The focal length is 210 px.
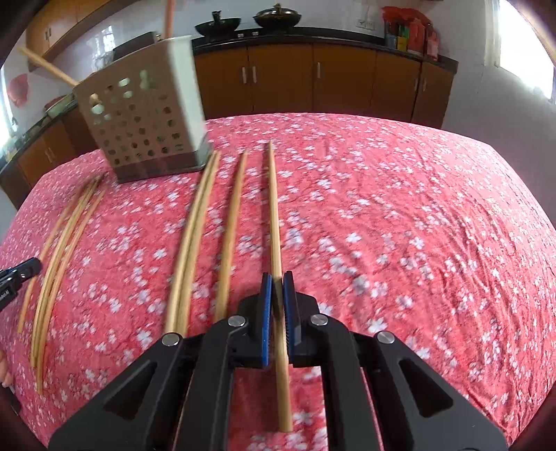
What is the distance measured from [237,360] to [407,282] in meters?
0.119

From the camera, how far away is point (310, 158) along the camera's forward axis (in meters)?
0.220

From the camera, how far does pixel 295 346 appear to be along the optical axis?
0.226ft

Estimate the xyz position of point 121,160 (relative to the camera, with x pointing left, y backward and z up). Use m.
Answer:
(0.182, -0.193, 0.076)

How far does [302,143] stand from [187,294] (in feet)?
0.671

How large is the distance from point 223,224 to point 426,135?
0.360m

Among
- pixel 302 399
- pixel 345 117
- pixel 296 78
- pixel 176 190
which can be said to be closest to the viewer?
pixel 302 399

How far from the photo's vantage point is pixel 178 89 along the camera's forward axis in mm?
144

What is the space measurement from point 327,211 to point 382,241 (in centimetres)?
5.0

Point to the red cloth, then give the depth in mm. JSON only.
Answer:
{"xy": [399, 215], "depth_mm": 164}

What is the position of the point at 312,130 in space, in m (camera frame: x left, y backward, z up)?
(-0.046, -0.266, 0.127)

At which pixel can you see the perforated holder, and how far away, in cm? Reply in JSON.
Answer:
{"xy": [145, 114], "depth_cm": 15.6}

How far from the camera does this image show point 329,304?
12.0 cm

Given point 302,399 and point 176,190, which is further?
point 176,190

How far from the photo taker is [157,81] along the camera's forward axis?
0.434ft

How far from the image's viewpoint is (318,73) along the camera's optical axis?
3.382 ft

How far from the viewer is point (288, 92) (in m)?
1.126

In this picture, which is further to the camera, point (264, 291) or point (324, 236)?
point (324, 236)

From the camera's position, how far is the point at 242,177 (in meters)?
0.198
